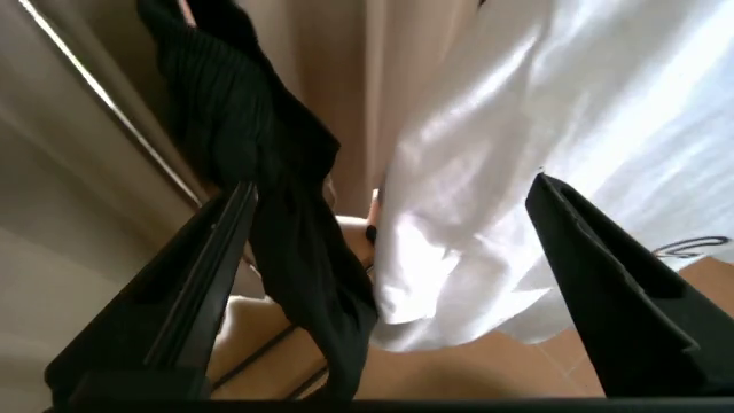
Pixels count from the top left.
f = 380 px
Could you check if pixel (582, 379) is closer to the camera than 200 cm? Reply YES or NO.
YES
Give me the depth of pixel (294, 390).
113.7 cm or so.
Any idea how far pixel (294, 390) is from pixel (582, 379)?
approx 86.4 cm
